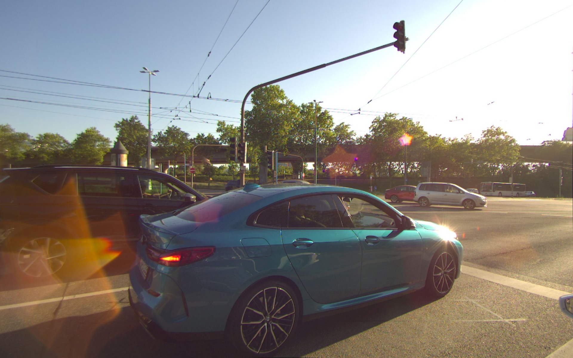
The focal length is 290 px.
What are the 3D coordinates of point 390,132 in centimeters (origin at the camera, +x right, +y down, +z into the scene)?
(2284, -1059, 6569)

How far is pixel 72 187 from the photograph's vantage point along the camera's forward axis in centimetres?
450

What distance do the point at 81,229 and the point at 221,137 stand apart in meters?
51.3

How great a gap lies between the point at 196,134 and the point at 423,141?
51.9 meters

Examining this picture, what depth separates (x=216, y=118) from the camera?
5344cm

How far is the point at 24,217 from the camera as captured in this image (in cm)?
405

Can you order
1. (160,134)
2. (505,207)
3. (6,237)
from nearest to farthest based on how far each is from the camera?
(6,237), (505,207), (160,134)

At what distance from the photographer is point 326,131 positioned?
190ft

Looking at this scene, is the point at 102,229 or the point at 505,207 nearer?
the point at 102,229

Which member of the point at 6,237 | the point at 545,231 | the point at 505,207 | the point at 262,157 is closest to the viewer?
the point at 6,237

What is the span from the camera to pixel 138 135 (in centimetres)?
7070

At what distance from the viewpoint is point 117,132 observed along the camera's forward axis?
66.4 meters

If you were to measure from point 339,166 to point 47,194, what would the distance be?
71702mm

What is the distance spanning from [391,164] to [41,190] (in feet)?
227

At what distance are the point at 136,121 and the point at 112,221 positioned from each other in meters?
73.2

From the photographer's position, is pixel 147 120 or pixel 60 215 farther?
pixel 147 120

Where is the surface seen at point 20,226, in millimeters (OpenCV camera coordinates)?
(-3774, 615, 4133)

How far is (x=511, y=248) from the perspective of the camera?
6753 mm

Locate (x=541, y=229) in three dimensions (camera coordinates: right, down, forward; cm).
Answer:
(830, 153, 966)

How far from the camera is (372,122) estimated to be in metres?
74.0

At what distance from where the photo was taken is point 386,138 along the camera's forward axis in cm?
6829

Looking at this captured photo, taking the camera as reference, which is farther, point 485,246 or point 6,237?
point 485,246

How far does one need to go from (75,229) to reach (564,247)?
10069 mm
